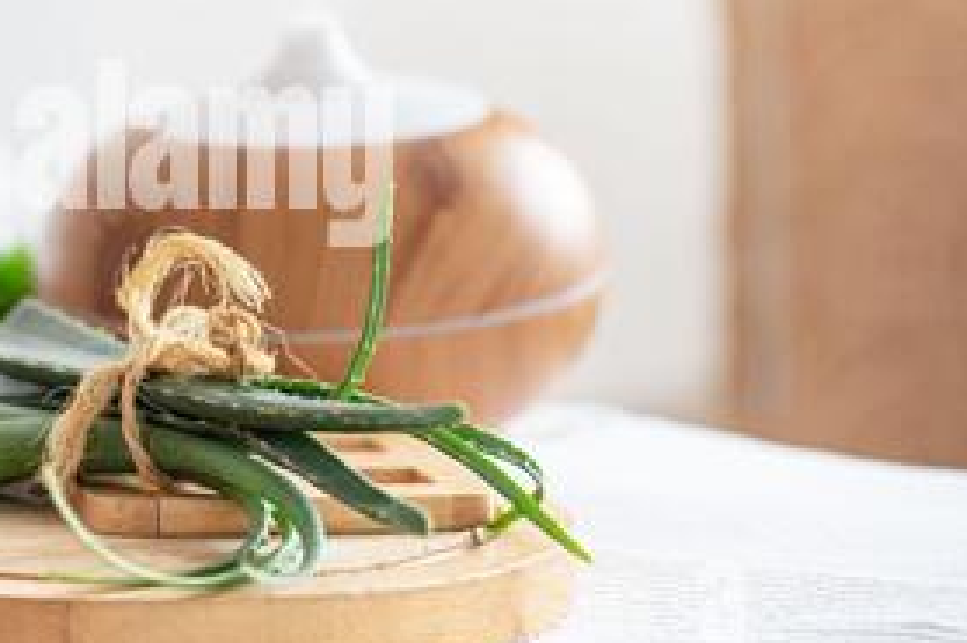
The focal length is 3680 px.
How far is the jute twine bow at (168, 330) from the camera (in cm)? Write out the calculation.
Edge pixels: (190, 231), (69, 494)
Actual size ≈ 5.9 cm
Apparent size = sqrt((190 - 69)^2 + (494 - 231)^2) = 289 px
Distance = focal length * actual size / apparent size = 3680 * 5.9 / 289 = 75.1 cm
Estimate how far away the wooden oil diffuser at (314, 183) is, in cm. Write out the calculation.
Edge pixels: (72, 172), (601, 310)
Actual size ≈ 12.9 cm
Apparent size = sqrt((601 - 72)^2 + (310 - 172)^2) = 547 px
Distance = focal length * actual size / apparent size = 3680 * 12.9 / 547 = 86.8 cm
